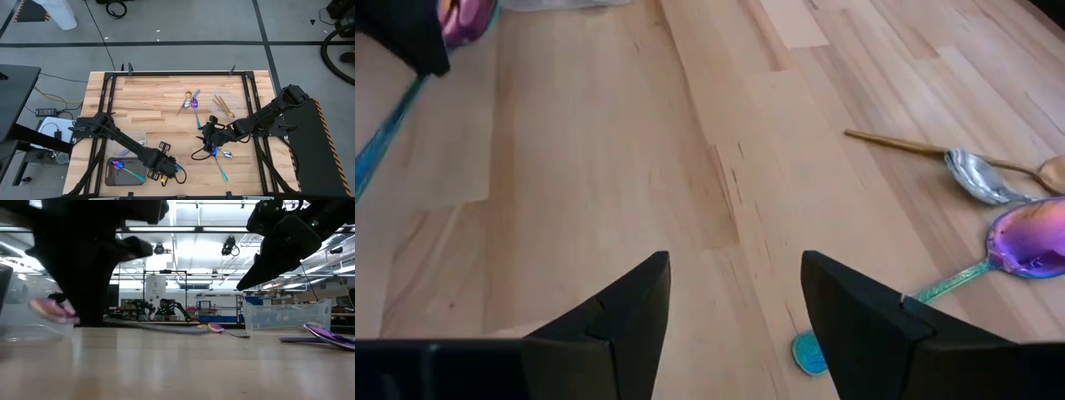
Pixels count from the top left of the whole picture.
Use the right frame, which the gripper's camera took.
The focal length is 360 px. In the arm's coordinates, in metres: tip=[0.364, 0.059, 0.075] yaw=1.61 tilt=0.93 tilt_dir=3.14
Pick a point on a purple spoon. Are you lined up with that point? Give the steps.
Purple spoon: pixel (1026, 238)
Where the gripper would land if it went straight down: (717, 332)
Gap right in the picture: about 0.183 m
Gap up in the picture: about 0.051 m
Picture right, in the arm's axes = (cos(yaw), sin(yaw)) = (cos(1.61), sin(1.61)) = (-0.039, 0.999)
Picture up, in the arm's axes = (-sin(yaw), cos(yaw)) = (-0.999, -0.039)
Move = gap right * picture right + gap up * picture up = 0.183 * (-0.039, 0.999) + 0.051 * (-0.999, -0.039) = (-0.058, 0.181) m
New position = tip + move = (0.364, 0.059) + (-0.058, 0.181) = (0.306, 0.240) m
Distance to move = sqrt((-0.058)^2 + 0.181^2) = 0.190 m
Lined up (within 0.02 m)? 0.190 >= 0.02, so no
